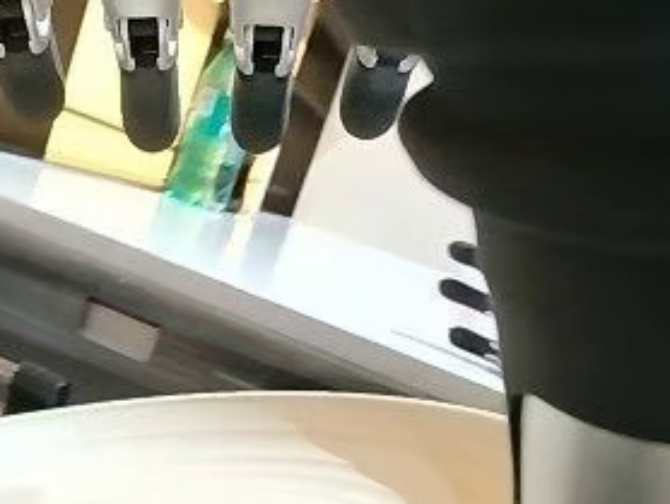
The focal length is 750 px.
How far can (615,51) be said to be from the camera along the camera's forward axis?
5.8cm

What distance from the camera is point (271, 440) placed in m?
0.244

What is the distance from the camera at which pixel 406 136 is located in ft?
0.246

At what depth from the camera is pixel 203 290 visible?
46.8cm

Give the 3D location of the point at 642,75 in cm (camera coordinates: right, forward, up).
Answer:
(2.1, 5.8, 1.2)

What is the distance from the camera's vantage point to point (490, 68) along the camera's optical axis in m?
0.063

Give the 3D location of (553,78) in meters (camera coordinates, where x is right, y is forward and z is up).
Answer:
(0.016, 0.061, 0.013)

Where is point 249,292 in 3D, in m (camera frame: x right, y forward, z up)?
(-0.054, 0.465, -0.026)

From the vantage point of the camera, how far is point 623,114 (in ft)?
0.198

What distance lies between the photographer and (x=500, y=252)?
0.241 feet

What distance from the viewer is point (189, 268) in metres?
0.473

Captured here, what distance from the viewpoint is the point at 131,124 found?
192mm
